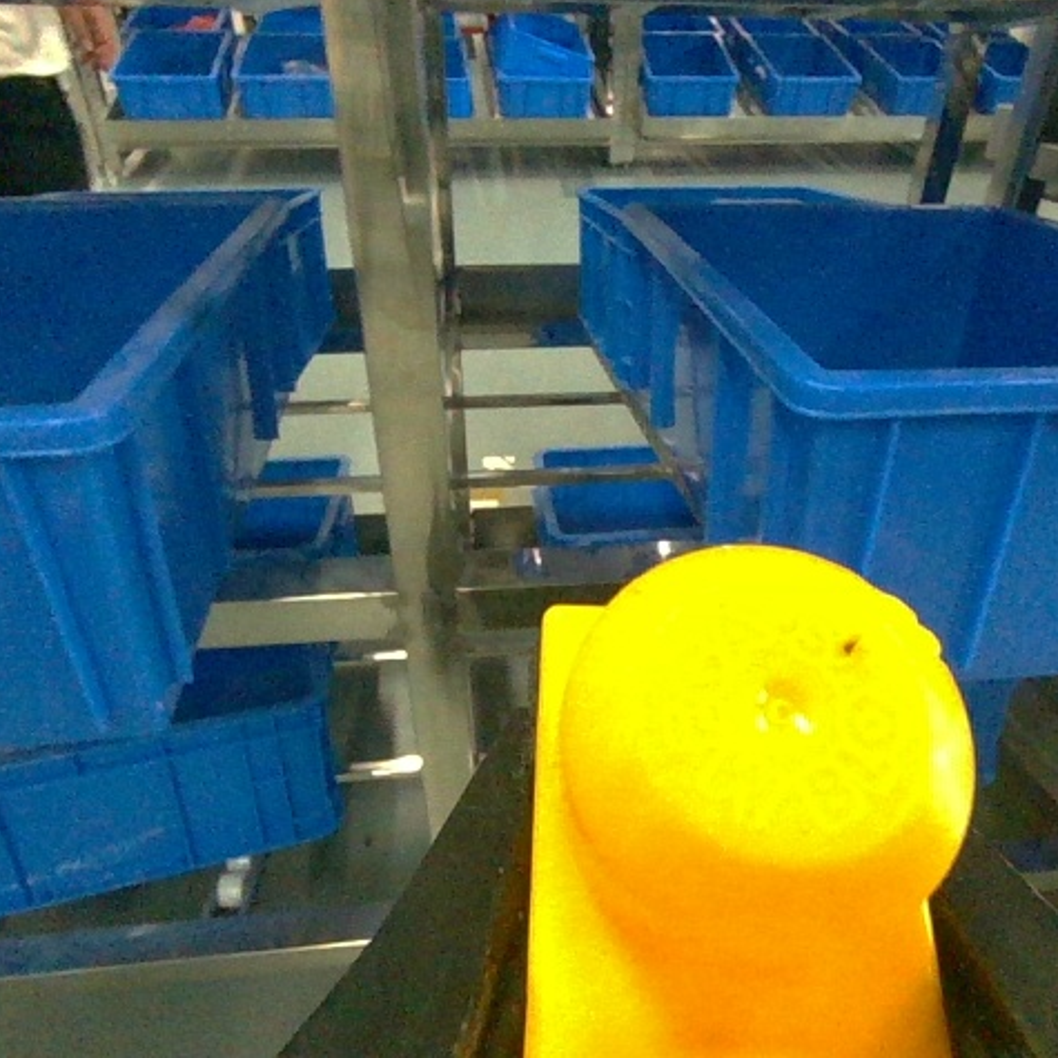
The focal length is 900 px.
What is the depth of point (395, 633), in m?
0.566
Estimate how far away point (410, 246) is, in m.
0.434
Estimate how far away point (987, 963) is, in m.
0.064
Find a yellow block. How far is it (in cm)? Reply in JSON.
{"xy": [756, 825], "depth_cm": 5.9}
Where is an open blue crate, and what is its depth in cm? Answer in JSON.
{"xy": [956, 415], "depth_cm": 37.7}
